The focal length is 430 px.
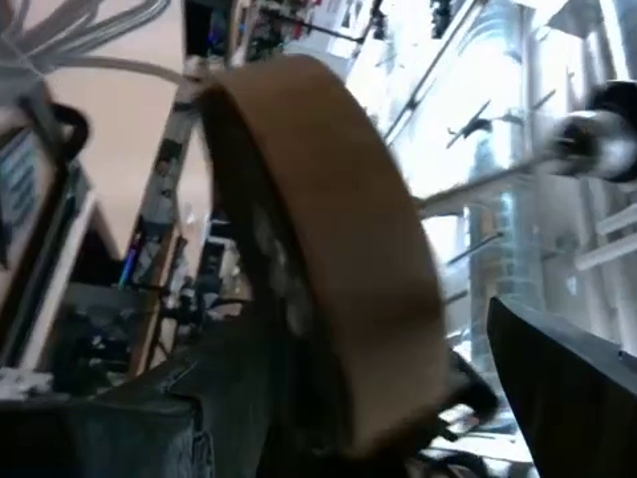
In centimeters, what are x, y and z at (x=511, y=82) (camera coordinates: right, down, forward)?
(162.4, -131.3, 348.5)

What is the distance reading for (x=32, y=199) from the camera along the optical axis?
1.895 feet

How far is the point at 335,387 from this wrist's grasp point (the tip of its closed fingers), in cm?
2.6

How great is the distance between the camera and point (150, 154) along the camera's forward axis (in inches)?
52.70

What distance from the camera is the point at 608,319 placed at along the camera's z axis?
7.023 ft

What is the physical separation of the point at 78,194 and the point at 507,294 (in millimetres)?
2632

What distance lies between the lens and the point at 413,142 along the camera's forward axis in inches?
172.20

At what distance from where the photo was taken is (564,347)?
0.072m

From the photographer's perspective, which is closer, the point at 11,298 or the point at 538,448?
the point at 538,448

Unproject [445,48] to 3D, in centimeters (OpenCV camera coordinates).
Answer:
(123.4, -185.0, 408.6)

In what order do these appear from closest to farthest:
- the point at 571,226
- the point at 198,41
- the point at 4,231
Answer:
the point at 4,231 < the point at 571,226 < the point at 198,41

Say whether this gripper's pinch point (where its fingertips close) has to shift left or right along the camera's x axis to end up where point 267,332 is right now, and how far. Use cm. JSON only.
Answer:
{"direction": "left", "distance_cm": 3.0}

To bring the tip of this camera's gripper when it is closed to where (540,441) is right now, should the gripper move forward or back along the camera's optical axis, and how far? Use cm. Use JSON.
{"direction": "back", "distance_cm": 3.0}

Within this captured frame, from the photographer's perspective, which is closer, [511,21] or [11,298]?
[11,298]

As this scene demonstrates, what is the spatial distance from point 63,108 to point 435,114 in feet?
13.052

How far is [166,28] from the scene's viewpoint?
1.223 metres

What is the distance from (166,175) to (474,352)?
7.344 ft

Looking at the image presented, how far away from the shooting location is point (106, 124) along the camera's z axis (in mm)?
903

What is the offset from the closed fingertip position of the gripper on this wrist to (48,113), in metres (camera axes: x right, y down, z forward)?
(-0.373, -0.185, 0.486)

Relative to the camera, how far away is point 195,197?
2681 millimetres

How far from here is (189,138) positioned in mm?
2270

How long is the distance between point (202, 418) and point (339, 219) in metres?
0.052

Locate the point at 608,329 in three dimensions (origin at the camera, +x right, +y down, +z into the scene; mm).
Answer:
(1522, 477, 2117)

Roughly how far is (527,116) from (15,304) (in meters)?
3.737

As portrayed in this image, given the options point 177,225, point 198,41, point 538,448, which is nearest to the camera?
point 538,448

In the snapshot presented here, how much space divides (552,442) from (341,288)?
0.051 metres

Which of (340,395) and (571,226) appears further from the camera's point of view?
(571,226)
